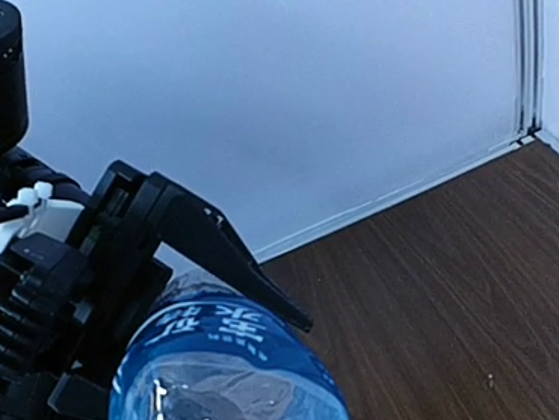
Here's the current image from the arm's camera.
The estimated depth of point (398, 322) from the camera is 55cm.
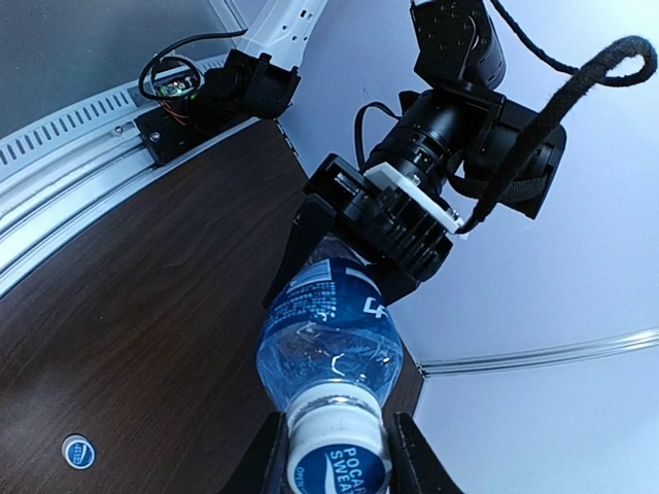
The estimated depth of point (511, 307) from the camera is 67cm.
